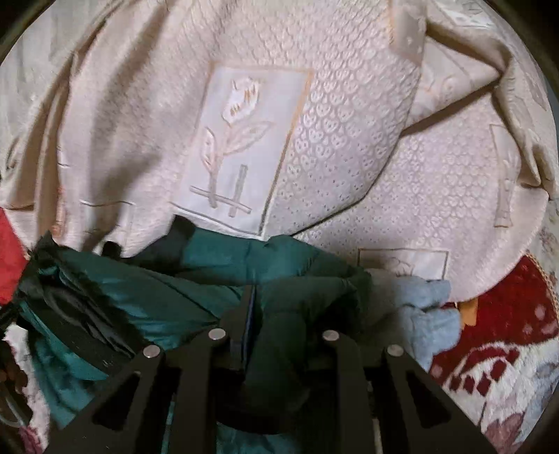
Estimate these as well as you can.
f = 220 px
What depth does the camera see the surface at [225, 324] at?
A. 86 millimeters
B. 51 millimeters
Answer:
A
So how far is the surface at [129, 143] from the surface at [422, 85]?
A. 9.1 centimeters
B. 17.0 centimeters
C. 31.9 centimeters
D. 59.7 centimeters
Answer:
C
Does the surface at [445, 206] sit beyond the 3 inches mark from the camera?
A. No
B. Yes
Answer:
B
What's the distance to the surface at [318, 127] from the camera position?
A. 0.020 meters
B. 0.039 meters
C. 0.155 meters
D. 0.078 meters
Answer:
C
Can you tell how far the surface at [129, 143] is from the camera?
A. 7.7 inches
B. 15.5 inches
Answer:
A
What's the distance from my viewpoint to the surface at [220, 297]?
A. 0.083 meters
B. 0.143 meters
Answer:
B
